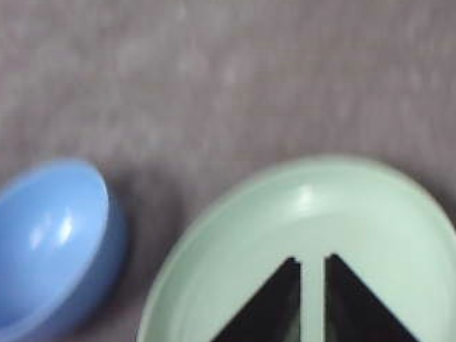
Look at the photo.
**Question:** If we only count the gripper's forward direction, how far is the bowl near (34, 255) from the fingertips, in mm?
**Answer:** 311

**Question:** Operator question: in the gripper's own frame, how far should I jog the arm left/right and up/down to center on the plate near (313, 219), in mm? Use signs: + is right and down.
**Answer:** [2, 129]

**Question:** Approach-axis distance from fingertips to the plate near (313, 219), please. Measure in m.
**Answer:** 0.248

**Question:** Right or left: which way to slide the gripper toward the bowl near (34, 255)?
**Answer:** left

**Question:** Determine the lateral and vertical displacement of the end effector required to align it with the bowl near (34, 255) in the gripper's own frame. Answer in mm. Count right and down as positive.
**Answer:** [-210, 195]

